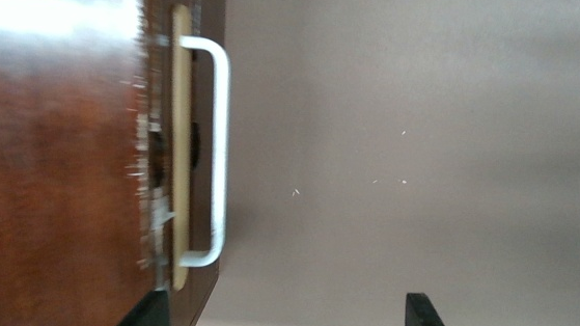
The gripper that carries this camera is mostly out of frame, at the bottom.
How far forward must the end effector still travel before its fingertips draw even with the box at pixel (x=61, y=170)? No need to be exact.
=> roughly 7 cm
What is the handle at pixel (x=218, y=148)'s position relative to the fingertips, in the tool frame? No need to be exact.
=> left by 6 cm, up by 6 cm and forward by 12 cm
how far left right up down to get on the box at pixel (x=61, y=170)
No need to be exact.
=> left by 13 cm and up by 5 cm
